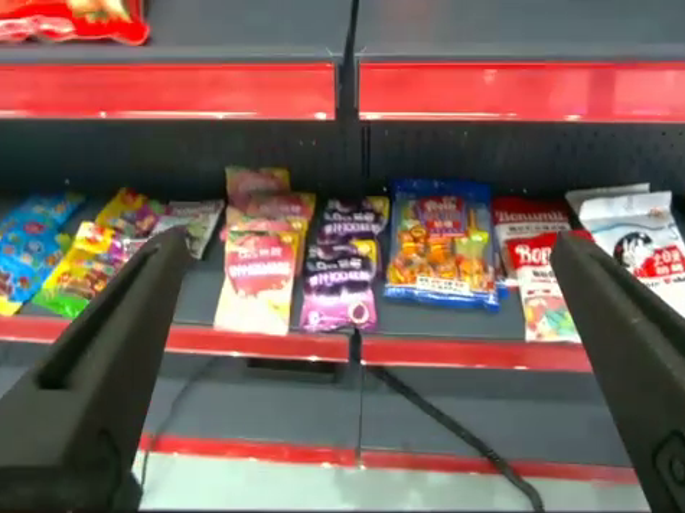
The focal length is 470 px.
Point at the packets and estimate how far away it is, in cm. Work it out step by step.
Pixel: (338, 260)
Edges: (306, 259), (379, 267)
Size in the image = sqrt((379 - 306)^2 + (267 - 259)^2) = 73 px
True size: about 11.3 cm
Depth = focal length * true size / size in the image = 470 * 11.3 / 73 = 72.8 cm
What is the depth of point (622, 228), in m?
0.69
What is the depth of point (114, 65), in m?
0.36
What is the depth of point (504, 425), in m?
0.97
